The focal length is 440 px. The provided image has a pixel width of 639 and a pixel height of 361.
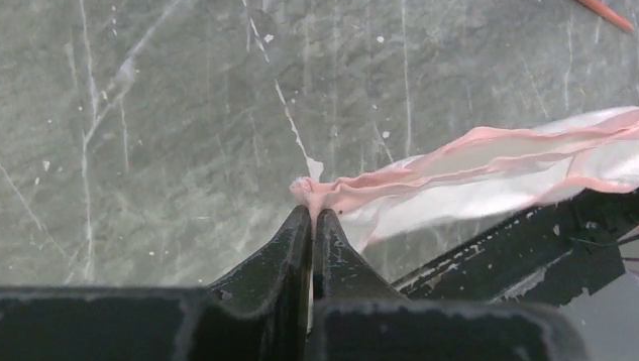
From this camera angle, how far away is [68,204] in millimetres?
335

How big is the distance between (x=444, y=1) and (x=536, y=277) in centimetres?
31.4

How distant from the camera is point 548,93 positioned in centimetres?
49.1

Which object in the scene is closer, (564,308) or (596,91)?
(564,308)

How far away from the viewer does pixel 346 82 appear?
0.411 meters

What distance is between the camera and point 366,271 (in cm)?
9.0

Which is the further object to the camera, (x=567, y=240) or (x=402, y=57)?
(x=567, y=240)

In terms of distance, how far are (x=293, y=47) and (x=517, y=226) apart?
303 millimetres

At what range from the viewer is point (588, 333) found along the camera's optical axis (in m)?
0.493

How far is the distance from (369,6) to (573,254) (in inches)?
14.10

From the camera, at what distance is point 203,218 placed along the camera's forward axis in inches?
14.40

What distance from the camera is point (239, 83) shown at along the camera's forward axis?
0.379m

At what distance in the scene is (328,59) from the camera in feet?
1.332

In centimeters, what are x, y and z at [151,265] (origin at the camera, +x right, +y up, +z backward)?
(-13.2, -6.7, -35.2)

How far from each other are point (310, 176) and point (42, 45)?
0.235 m

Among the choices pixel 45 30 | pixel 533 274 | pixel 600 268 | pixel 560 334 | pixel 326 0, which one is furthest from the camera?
pixel 600 268

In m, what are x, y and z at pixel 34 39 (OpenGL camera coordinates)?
(-0.215, 0.107, -0.331)

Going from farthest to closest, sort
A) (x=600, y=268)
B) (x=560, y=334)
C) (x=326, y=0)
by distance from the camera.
(x=600, y=268), (x=326, y=0), (x=560, y=334)

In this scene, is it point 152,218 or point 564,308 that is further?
point 564,308

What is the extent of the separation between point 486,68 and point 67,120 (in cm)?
40.4

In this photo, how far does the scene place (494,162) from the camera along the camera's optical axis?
191mm

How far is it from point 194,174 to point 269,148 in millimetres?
67

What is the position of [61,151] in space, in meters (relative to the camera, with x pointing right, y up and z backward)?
(-0.196, 0.022, -0.334)
